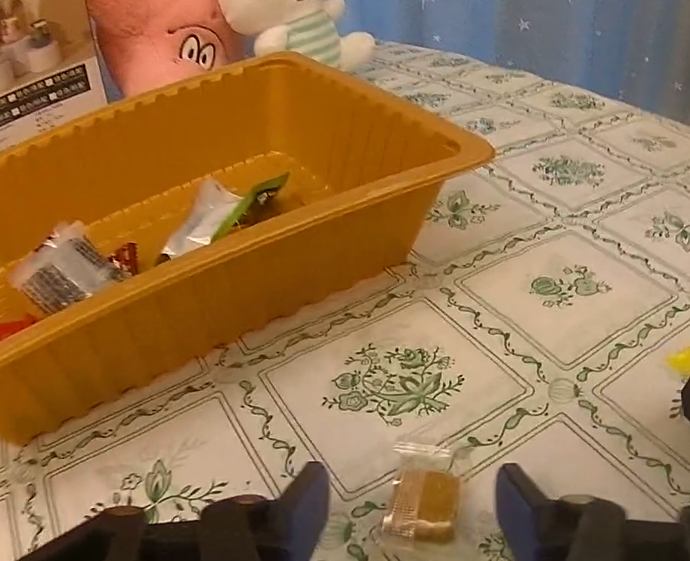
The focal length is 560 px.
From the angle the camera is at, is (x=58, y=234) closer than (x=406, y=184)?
No

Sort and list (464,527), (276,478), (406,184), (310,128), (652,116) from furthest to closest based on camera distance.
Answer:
1. (652,116)
2. (310,128)
3. (406,184)
4. (276,478)
5. (464,527)

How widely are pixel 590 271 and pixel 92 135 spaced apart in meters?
0.302

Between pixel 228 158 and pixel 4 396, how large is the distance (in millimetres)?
235

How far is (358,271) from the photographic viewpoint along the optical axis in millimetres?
263

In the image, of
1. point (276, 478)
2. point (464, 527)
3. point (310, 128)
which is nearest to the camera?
point (464, 527)

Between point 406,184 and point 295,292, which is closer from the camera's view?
point 406,184

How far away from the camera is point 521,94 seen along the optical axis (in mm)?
469

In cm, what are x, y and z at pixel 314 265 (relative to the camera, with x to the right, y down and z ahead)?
(-1.3, -0.6, 23.8)

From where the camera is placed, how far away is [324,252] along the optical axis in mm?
235

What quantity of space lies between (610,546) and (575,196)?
28.6 centimetres

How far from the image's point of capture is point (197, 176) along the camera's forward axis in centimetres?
37.1

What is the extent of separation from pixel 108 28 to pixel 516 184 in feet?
1.222

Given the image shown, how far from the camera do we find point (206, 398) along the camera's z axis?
22.1 centimetres

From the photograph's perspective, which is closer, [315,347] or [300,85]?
[315,347]

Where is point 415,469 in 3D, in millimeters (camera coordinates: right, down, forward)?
(23, 63, 182)

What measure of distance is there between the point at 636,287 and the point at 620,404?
0.080m

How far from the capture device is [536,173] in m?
0.351

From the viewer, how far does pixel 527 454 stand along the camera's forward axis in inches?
7.08

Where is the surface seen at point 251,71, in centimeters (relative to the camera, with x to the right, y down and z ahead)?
(-6.6, -14.3, 36.5)

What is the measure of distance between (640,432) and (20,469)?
24.7 cm

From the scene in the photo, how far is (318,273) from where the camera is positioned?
0.244 meters

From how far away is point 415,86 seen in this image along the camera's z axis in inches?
20.16
